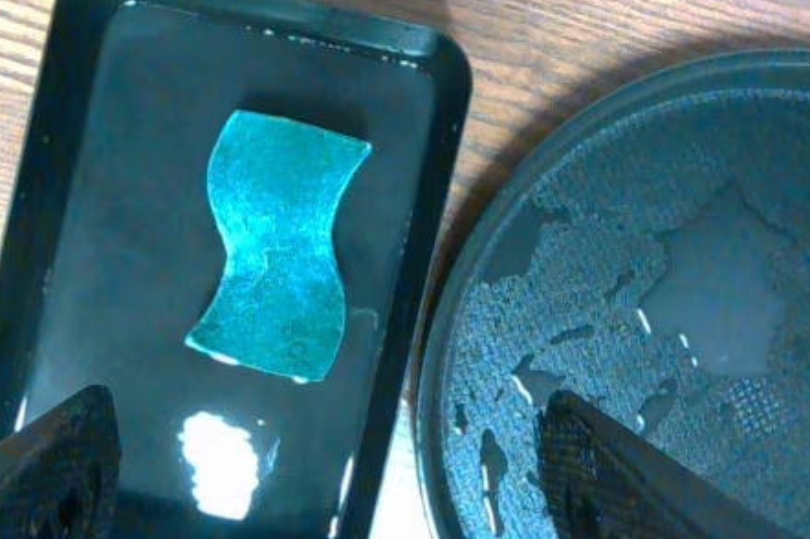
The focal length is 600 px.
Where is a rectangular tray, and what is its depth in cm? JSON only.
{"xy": [180, 46], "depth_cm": 30.0}
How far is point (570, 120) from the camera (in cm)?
28.9
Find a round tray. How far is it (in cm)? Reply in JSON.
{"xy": [481, 385], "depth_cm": 30.6}
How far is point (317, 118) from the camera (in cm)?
30.1
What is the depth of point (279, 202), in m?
0.274
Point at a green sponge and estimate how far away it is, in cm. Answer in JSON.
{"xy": [284, 164], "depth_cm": 27.2}
